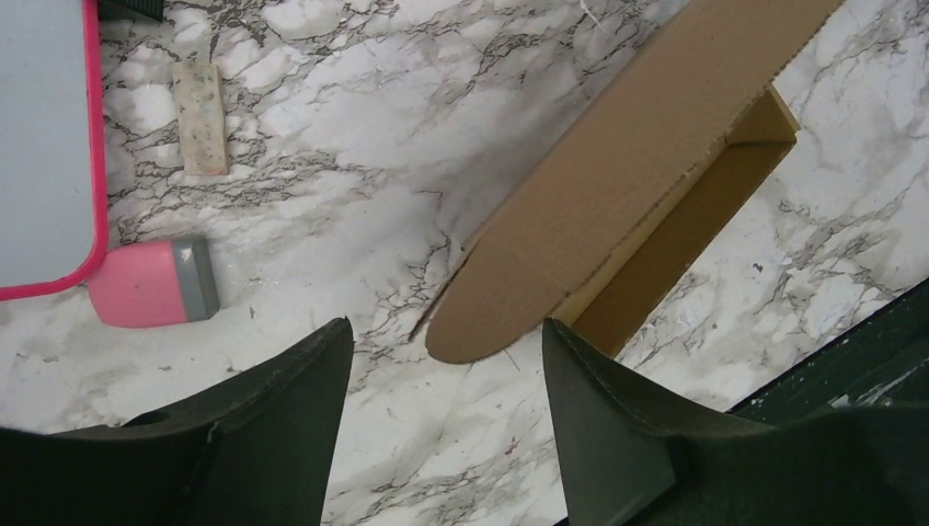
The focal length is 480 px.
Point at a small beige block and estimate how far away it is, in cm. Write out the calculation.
Position in the image: (202, 117)
Edges: (194, 63), (207, 174)
Size in pixels = √((207 − 194)² + (174 − 63)²) = 112 px
Physical size ≈ 5.3 cm
Depth = focal length × physical size ÷ size in pixels = 480 × 5.3 ÷ 112 = 22.7 cm
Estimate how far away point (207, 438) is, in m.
0.066
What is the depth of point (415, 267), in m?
0.284
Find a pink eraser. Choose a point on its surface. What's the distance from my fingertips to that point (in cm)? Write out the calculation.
Where the fingertips would meet: pixel (445, 328), depth ≈ 14.9 cm
Pink eraser: pixel (152, 284), depth ≈ 23.3 cm
Forward = object depth − fingertip depth = 23.3 − 14.9 = 8.4 cm
Right of the fingertips ≈ -14.9 cm
Down from the fingertips ≈ -1.1 cm
Distance = √(forward² + right² + down²) = √(8.4² + (-14.9)² + (-1.1)²) = 17.1 cm
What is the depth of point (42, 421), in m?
0.252
